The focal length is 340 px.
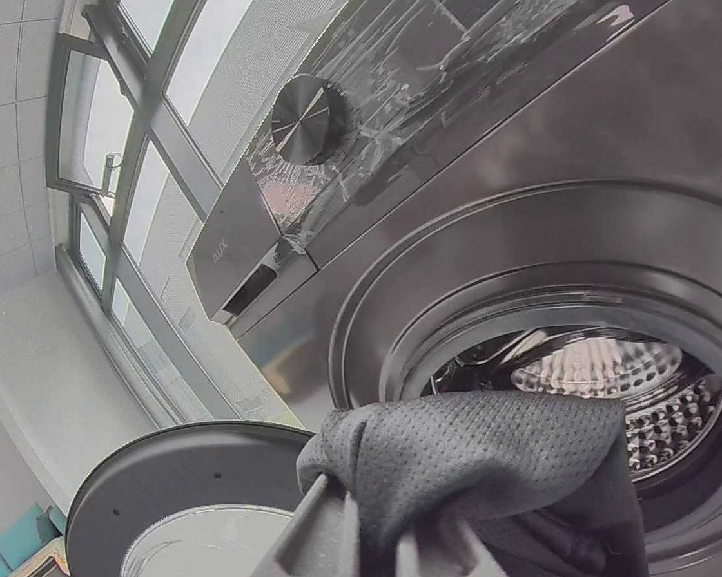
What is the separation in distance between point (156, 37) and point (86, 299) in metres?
3.061

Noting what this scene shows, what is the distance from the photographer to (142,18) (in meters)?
1.282

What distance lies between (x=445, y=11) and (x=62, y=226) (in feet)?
14.078

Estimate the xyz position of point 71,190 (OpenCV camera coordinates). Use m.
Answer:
(-2.454, -0.802, 2.230)

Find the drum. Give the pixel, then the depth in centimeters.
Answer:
(601, 384), 47.0 centimeters

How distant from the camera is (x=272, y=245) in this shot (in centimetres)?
27.2

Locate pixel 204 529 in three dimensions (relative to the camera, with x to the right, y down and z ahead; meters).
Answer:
(-0.161, 0.249, 0.283)

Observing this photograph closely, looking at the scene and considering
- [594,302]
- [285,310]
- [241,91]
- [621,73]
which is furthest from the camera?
[241,91]

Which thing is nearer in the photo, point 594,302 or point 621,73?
point 621,73

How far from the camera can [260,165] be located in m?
0.256

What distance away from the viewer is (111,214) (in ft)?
7.308

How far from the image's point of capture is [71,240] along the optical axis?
308.8cm

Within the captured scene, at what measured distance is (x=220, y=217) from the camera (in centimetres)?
31.7

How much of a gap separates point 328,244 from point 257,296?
12.6cm

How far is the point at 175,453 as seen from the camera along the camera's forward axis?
292 millimetres

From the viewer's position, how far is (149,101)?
54.60 inches

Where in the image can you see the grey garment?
[472,450]

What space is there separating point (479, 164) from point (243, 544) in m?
0.389

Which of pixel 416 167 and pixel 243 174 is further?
pixel 243 174
